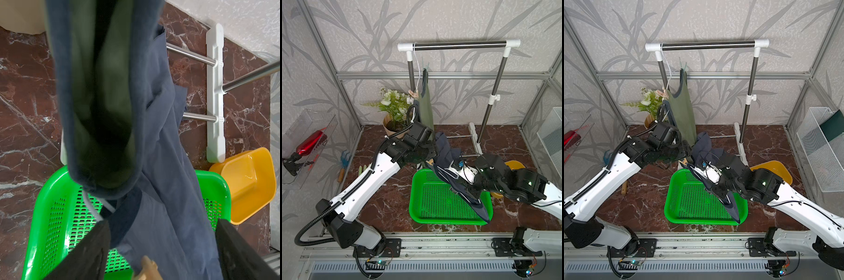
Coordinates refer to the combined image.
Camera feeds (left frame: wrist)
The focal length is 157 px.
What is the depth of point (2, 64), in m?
0.274
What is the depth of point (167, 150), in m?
0.278
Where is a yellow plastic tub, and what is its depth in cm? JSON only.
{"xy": [252, 184], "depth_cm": 55.2}
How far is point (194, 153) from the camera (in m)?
0.454
